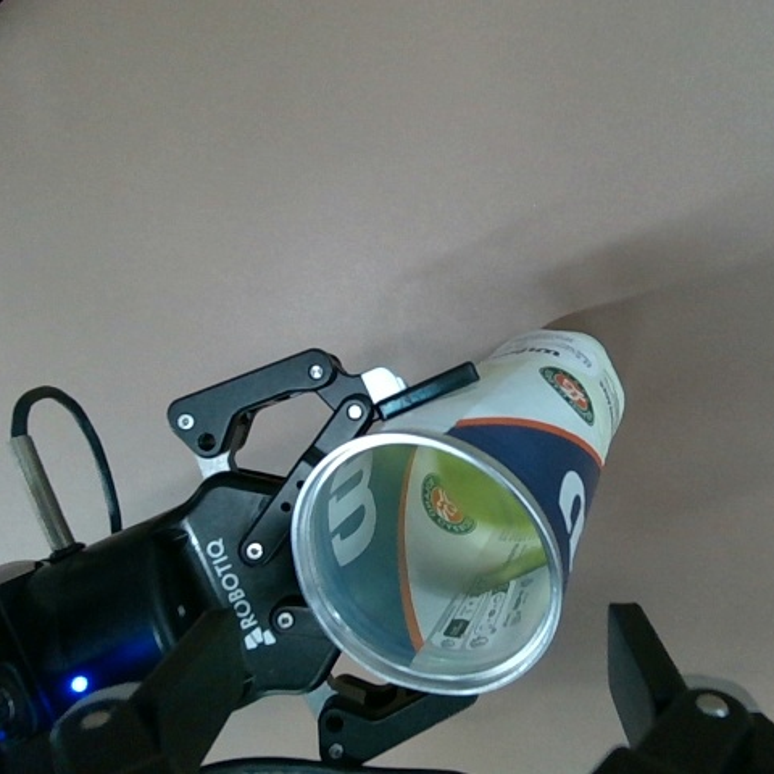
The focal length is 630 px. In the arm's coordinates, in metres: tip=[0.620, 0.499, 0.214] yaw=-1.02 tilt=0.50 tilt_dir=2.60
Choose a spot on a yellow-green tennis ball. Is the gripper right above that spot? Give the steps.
Yellow-green tennis ball: pixel (486, 513)
Going straight down, the gripper lands at: (464, 567)
Gap right in the picture ≈ 0.001 m
Gap up in the picture ≈ 0.011 m
Picture right, in the arm's axes = (cos(yaw), sin(yaw)) = (cos(-1.02), sin(-1.02)) = (0.523, -0.852)
Picture up, in the arm's axes = (-sin(yaw), cos(yaw)) = (0.852, 0.523)
Move = gap right × picture right + gap up × picture up = 0.001 × (0.523, -0.852) + 0.011 × (0.852, 0.523) = (0.010, 0.005) m
New position = tip + move = (0.620, 0.499) + (0.010, 0.005) = (0.630, 0.504) m
Distance to move = √(0.010² + 0.005²) = 0.011 m
Lined up (within 0.02 m)? 0.011 < 0.02, so yes
